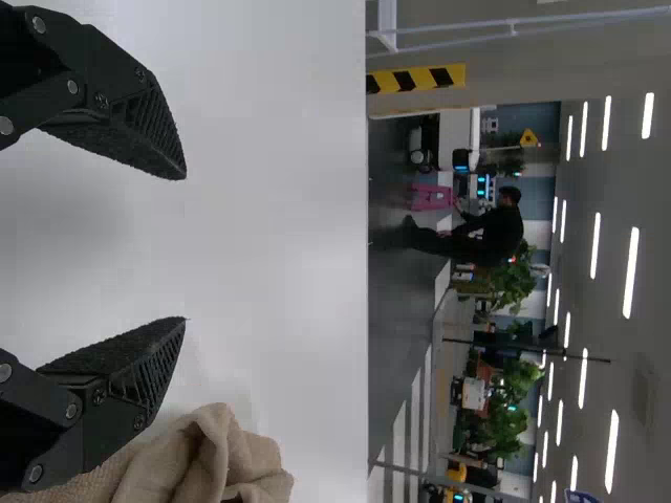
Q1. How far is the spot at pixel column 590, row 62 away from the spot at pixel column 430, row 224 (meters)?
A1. I get 4.34 m.

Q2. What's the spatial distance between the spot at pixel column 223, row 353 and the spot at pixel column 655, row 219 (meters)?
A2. Around 6.08 m, point to point.

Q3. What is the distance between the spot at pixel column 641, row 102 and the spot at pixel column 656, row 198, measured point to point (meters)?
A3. Close to 1.65 m.

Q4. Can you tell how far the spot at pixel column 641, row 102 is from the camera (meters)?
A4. Somewhere near 5.65 m.

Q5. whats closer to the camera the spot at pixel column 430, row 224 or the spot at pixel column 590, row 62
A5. The spot at pixel column 590, row 62 is closer.

